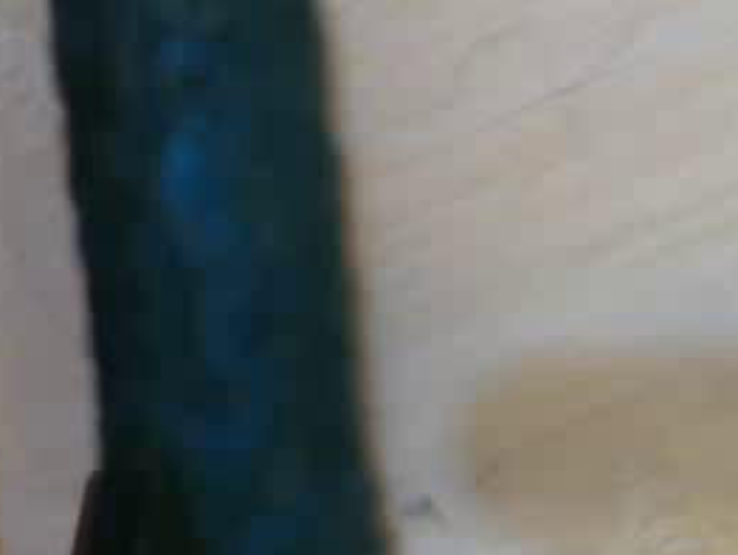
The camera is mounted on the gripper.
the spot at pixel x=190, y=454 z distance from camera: 25.4 cm
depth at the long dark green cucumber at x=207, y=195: 25.0 cm
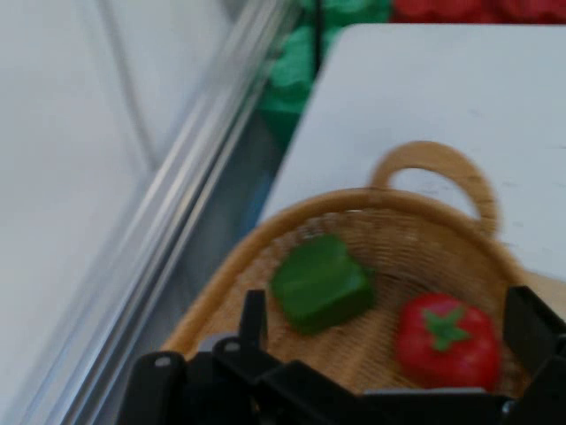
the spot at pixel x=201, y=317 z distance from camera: 44.0 cm
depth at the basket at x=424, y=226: 43.4 cm
